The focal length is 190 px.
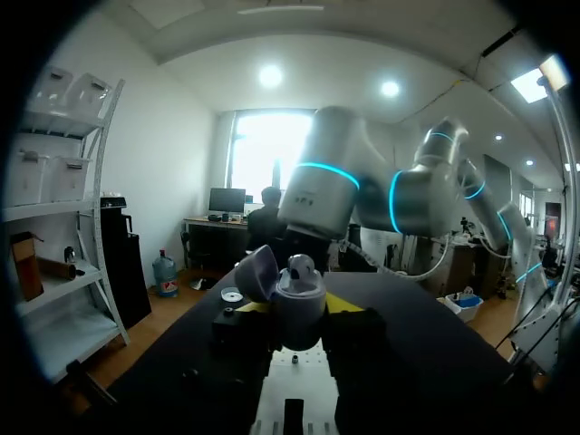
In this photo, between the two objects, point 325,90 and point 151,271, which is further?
point 325,90

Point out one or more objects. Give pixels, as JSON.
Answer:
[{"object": "rounded pale knob", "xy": [301, 266]}]

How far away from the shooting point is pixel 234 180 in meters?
2.834

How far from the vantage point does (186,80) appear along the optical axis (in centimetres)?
152.5

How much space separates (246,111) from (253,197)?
146.8 centimetres

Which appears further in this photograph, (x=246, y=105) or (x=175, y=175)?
(x=246, y=105)

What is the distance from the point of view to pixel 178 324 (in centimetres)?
29.3

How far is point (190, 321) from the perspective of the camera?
317mm

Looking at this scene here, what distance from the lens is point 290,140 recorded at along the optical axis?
2.712m

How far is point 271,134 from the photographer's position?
2716mm

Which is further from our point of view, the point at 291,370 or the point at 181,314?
the point at 181,314

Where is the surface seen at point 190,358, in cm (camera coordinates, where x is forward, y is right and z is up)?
(21.5, -17.7, -22.4)

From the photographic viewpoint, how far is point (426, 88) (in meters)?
1.502

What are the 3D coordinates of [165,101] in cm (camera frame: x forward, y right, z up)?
(138.2, -145.3, 131.9)

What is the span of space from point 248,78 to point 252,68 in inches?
8.05

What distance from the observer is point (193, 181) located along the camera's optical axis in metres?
2.335

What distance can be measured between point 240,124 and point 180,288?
254.4 cm

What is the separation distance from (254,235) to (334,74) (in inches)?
78.55
